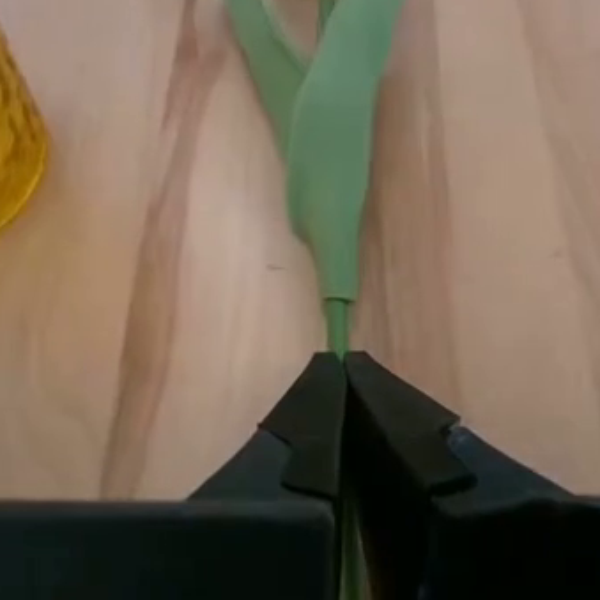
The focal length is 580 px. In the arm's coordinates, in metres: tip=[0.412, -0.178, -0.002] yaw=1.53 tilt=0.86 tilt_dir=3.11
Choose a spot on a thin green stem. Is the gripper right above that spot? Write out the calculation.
Thin green stem: at (335, 324)
Going straight down, the gripper lands at: (335, 388)
Error right in the picture ≈ 0.001 m
Error up in the picture ≈ 0.012 m
Picture right, in the arm's axes = (cos(yaw), sin(yaw)) = (cos(1.53), sin(1.53)) = (0.041, 0.999)
Picture up, in the arm's axes = (-sin(yaw), cos(yaw)) = (-0.999, 0.041)
Move = error right * picture right + error up * picture up = 0.001 * (0.041, 0.999) + 0.012 * (-0.999, 0.041) = (-0.012, 0.001) m
Goal = tip + move = (0.412, -0.178) + (-0.012, 0.001) = (0.400, -0.177) m
Length of the move = sqrt((-0.012)^2 + 0.001^2) = 0.012 m
Lined up (within 0.02 m)? 0.012 < 0.02, so yes
